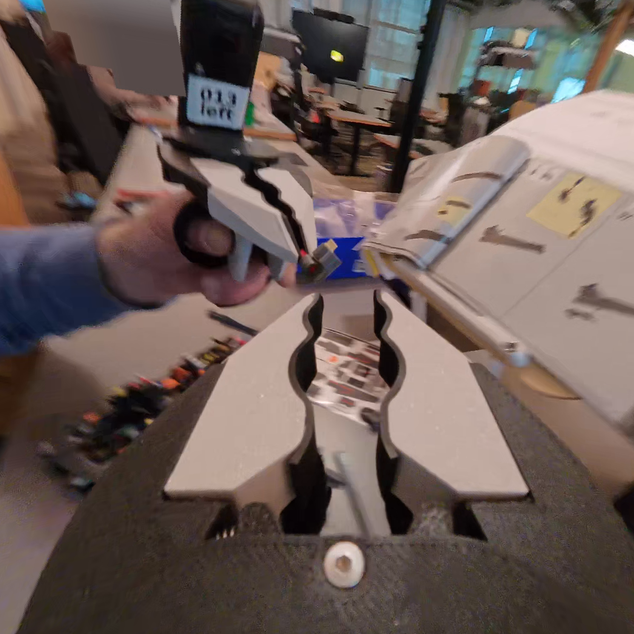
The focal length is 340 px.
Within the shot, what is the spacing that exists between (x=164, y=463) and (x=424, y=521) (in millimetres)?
50

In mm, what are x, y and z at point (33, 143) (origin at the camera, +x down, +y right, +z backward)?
(-1781, -2872, -3897)

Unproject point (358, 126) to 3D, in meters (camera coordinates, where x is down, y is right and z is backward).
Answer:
(-2.296, 0.537, -4.198)

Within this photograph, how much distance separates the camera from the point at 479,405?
77 mm

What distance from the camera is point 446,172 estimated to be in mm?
460

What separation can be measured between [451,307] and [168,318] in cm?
43.5

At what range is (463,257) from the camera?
0.392 meters

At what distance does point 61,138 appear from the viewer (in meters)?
2.065

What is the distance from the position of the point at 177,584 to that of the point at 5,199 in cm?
92.9

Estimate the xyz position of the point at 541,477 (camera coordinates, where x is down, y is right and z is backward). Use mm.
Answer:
(31, 43, -61)

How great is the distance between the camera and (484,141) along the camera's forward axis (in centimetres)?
43.3

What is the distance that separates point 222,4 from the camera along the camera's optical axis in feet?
0.673

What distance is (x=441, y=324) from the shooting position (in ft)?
2.130

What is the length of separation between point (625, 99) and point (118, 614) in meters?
0.709

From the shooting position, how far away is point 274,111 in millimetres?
4709

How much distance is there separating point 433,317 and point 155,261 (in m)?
0.526

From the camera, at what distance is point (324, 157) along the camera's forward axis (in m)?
4.891
